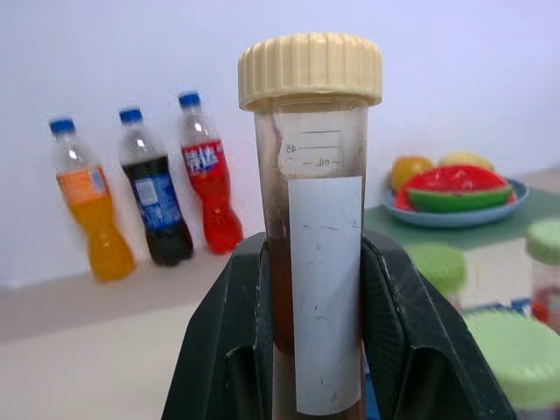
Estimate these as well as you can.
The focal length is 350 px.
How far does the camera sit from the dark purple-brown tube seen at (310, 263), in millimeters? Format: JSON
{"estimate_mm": 79}
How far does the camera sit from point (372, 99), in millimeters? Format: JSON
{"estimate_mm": 79}
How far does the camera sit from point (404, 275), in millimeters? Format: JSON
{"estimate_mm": 70}
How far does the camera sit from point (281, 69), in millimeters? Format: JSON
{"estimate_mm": 72}
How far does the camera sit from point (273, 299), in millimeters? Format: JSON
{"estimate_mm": 87}
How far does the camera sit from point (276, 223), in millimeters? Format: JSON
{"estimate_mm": 83}
